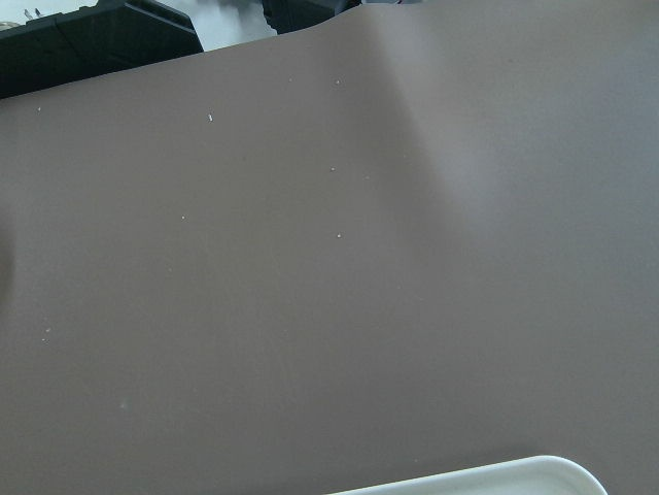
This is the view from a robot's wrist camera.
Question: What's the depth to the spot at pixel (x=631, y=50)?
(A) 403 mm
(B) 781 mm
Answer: (A) 403 mm

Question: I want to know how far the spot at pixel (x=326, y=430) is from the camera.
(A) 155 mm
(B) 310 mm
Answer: (B) 310 mm

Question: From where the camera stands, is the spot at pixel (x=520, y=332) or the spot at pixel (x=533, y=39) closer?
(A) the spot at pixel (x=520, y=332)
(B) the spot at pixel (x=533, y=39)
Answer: (A) the spot at pixel (x=520, y=332)

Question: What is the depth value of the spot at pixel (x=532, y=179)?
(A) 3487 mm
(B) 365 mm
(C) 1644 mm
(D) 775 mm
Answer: (B) 365 mm

